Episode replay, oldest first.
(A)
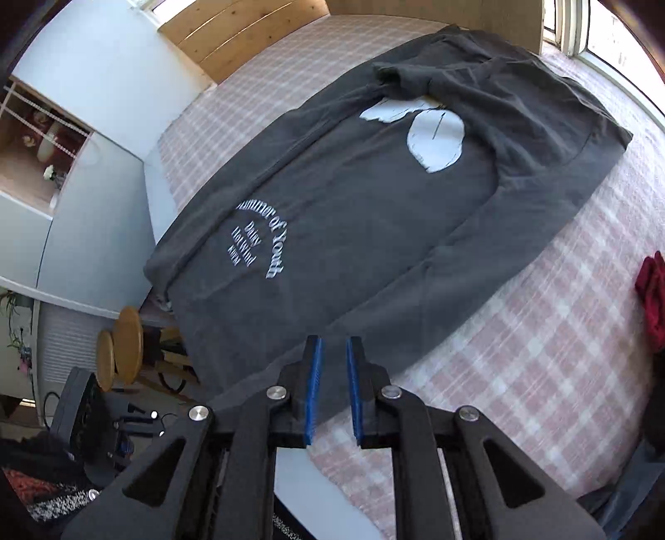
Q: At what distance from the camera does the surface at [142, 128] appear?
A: About 460 mm.
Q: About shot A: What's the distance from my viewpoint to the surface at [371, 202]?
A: 198 mm.
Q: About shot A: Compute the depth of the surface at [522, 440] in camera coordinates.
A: The depth is 115 mm.
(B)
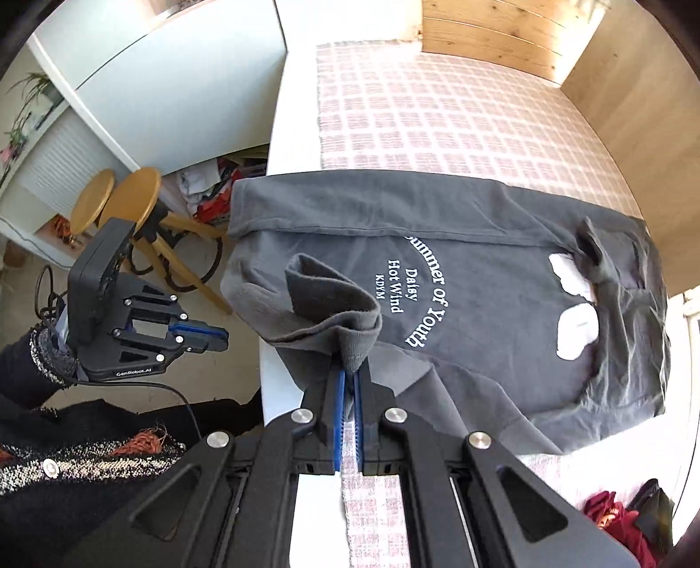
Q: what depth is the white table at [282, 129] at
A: Somewhere near 328 mm.
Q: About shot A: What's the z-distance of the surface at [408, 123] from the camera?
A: Around 201 mm.
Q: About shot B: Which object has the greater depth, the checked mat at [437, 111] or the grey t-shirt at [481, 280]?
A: The farther one is the checked mat.
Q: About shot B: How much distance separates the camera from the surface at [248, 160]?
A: Around 880 mm.
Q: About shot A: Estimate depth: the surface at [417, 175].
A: About 187 mm.
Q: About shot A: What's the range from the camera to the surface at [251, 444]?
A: Estimated at 54 mm.
